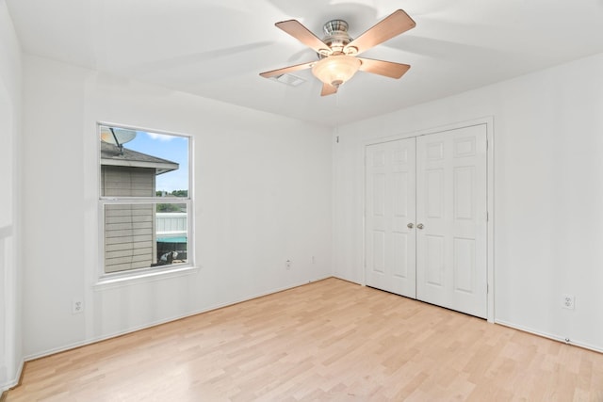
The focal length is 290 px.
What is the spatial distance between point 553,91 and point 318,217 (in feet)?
10.2

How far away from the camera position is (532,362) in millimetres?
2281

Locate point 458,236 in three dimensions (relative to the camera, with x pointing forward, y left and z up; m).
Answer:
(3.33, -1.80, -0.41)

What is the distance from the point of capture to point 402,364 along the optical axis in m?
2.27

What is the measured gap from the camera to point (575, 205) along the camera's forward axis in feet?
8.34

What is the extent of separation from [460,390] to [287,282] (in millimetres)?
2571

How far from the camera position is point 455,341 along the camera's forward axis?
2.63m

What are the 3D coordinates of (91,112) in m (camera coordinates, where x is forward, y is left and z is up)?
(2.66, 1.92, 0.81)

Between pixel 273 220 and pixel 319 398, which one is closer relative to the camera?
pixel 319 398

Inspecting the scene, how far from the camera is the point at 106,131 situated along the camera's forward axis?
2.83 meters

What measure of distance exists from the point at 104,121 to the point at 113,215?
90cm

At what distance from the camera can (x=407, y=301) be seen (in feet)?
12.0

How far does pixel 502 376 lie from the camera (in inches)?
83.4

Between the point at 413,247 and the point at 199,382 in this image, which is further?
the point at 413,247

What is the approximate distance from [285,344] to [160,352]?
1.07 meters

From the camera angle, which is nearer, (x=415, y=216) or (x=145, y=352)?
(x=145, y=352)

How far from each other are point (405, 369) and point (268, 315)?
1.56 m

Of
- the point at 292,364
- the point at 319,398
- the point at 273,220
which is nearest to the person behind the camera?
the point at 319,398

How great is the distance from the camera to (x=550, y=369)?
220 centimetres

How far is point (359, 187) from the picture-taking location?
14.5 ft

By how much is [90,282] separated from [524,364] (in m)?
3.71

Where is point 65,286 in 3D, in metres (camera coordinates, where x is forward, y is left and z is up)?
(2.53, 2.05, -0.75)

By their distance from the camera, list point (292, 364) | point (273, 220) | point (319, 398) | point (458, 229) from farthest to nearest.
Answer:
point (273, 220) → point (458, 229) → point (292, 364) → point (319, 398)
